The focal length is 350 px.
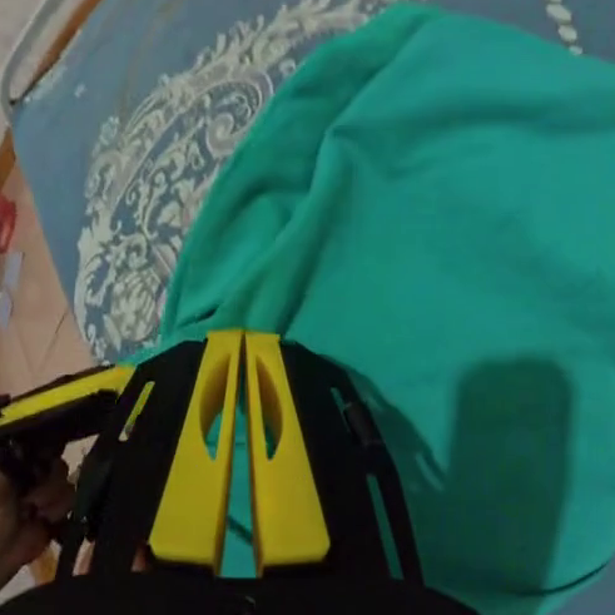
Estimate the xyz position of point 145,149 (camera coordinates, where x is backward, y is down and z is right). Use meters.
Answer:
(-0.414, -0.216, -0.205)

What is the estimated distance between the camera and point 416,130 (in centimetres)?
22.3

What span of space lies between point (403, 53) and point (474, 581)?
1.143 feet

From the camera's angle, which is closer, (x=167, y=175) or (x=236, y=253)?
(x=236, y=253)

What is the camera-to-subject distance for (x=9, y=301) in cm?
214.3

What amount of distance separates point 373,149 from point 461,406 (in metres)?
0.17

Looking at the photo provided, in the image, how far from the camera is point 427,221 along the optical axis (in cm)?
22.7

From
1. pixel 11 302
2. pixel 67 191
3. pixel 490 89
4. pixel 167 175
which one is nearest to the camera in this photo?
pixel 490 89

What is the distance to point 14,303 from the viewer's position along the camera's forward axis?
209.0 cm

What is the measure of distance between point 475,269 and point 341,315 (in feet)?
0.30

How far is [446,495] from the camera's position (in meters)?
0.19

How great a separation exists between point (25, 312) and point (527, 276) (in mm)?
2765

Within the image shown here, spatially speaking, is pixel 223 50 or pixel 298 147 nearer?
pixel 298 147

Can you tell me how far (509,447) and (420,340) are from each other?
0.09 metres

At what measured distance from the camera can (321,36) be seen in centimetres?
32.4

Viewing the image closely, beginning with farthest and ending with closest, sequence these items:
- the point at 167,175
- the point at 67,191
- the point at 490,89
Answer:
the point at 67,191
the point at 167,175
the point at 490,89

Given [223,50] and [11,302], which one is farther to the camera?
[11,302]

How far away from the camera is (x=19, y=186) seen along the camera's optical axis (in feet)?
7.55

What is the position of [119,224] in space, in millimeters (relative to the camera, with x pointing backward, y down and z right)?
(-412, -114, -241)

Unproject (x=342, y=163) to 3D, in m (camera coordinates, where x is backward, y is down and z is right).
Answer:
(-0.236, -0.099, 0.026)

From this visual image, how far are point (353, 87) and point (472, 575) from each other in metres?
0.33

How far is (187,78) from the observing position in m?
0.41

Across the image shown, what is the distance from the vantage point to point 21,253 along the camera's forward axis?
2.12 metres
